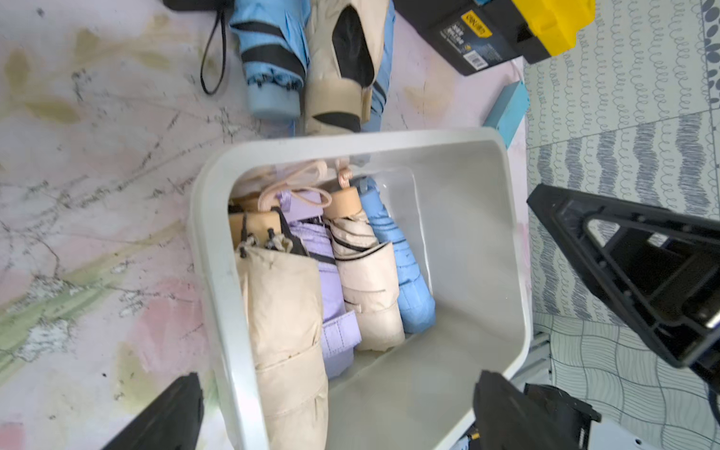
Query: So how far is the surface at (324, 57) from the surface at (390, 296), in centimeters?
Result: 22.2 cm.
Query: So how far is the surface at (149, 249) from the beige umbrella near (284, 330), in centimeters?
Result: 13.8 cm.
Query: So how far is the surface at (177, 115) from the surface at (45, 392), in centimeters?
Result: 20.5 cm.
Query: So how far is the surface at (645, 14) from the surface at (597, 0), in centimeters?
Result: 10.0 cm.
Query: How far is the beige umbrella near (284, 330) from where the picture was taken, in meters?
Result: 0.187 m.
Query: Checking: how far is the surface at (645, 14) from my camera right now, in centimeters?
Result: 63.3 cm.
